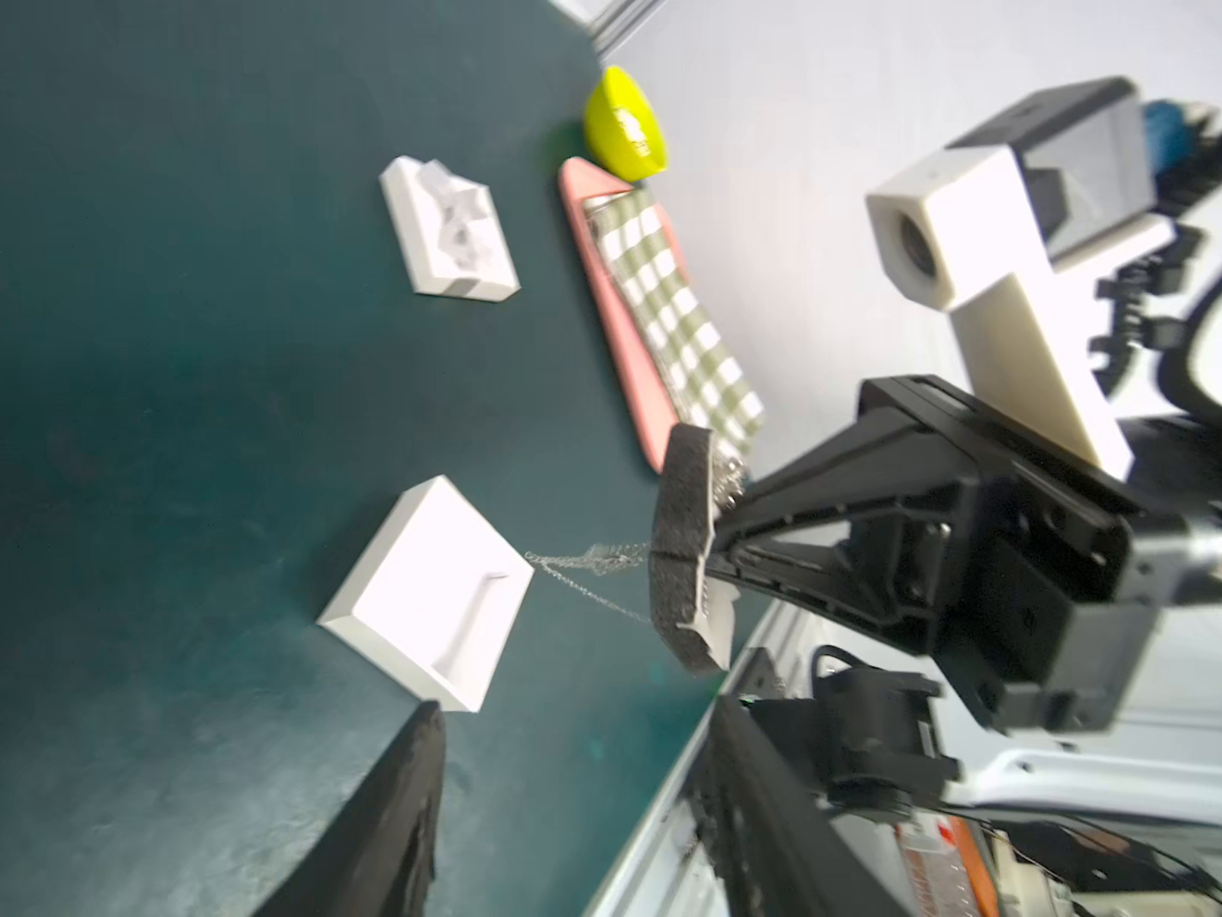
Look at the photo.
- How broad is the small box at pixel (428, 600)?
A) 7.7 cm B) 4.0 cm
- A)
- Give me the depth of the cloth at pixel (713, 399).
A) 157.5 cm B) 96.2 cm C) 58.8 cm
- C)
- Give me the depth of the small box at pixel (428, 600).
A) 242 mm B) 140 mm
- A)
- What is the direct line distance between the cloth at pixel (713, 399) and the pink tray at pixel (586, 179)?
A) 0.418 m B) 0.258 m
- B)
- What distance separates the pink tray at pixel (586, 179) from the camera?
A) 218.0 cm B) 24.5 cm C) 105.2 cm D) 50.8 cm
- D)
